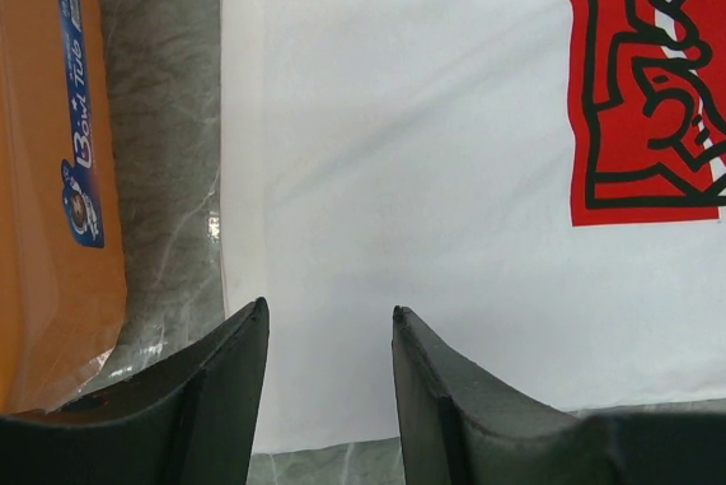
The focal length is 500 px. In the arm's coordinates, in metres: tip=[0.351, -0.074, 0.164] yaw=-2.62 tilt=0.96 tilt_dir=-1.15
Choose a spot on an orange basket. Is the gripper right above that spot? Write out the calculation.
Orange basket: pixel (33, 239)
Where the gripper would land: (307, 304)
Error right in the image ≈ -0.099 m
Error up in the image ≈ 0.024 m
Image right, in the arm's axes = (cos(yaw), sin(yaw)) = (cos(-2.62), sin(-2.62)) = (-0.867, -0.498)
Image up, in the arm's axes = (-sin(yaw), cos(yaw)) = (0.498, -0.867)
Move = error right × image right + error up × image up = -0.099 × (-0.867, -0.498) + 0.024 × (0.498, -0.867) = (0.098, 0.028) m
Goal = tip + move = (0.351, -0.074) + (0.098, 0.028) = (0.449, -0.046) m
Distance to move = √(0.098² + 0.028²) = 0.102 m
Lined up (within 0.02 m)? 0.102 ≥ 0.02, so no
